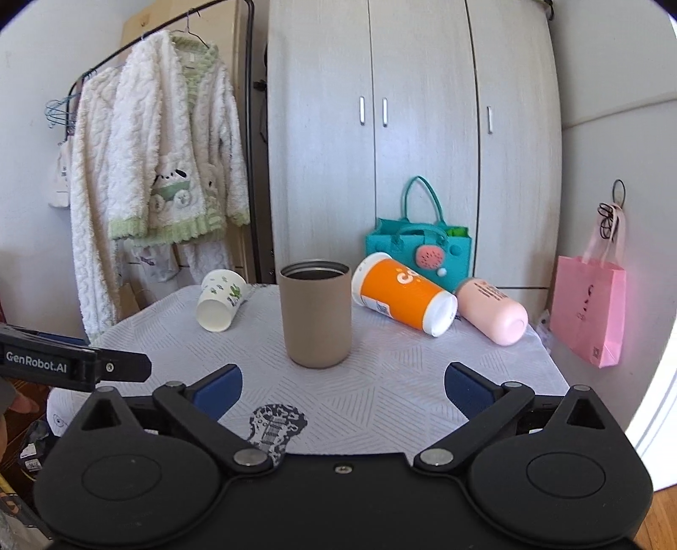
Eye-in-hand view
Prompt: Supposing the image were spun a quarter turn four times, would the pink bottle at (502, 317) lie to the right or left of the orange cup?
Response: right

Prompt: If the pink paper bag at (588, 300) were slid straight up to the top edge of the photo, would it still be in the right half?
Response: yes

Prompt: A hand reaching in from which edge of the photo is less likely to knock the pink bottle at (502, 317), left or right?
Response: left

